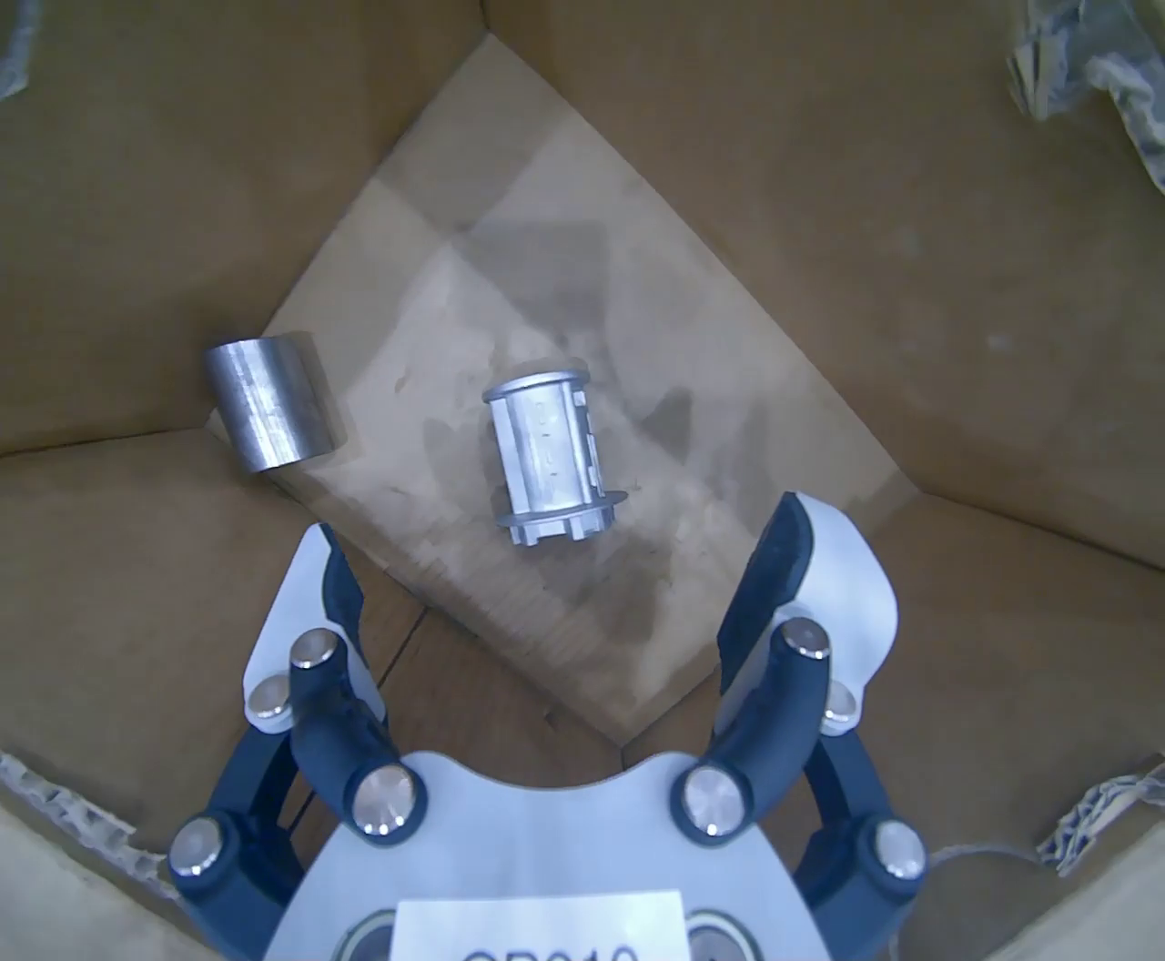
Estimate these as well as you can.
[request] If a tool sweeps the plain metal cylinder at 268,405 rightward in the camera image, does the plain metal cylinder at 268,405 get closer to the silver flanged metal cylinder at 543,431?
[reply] Yes.
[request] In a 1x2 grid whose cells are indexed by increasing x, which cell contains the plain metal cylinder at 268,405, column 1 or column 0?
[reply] Column 0.
